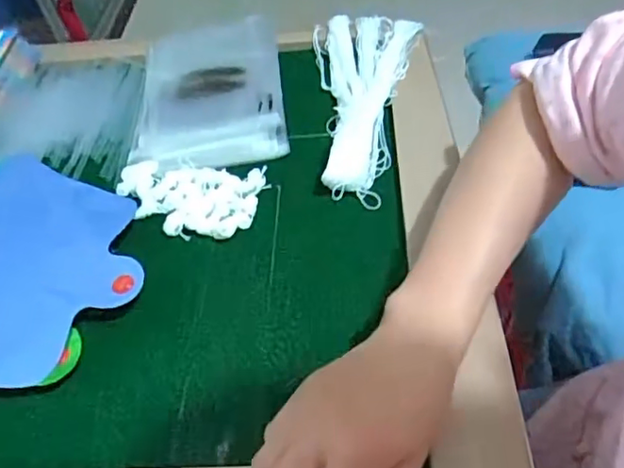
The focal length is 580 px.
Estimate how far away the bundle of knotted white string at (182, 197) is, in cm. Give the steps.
Edges: (116, 191), (259, 198)
True span ≈ 12.4 cm
Span in the image = √((259 - 116)² + (198 - 191)²) = 143 px
Depth = focal length × true span / span in the image = 580 × 12.4 / 143 = 50.3 cm
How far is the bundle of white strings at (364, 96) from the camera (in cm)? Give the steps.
Edges: (377, 16), (334, 200)
True span ≈ 19.1 cm
Span in the image = √((377 - 334)² + (200 - 16)²) = 189 px
Depth = focal length × true span / span in the image = 580 × 19.1 / 189 = 58.6 cm
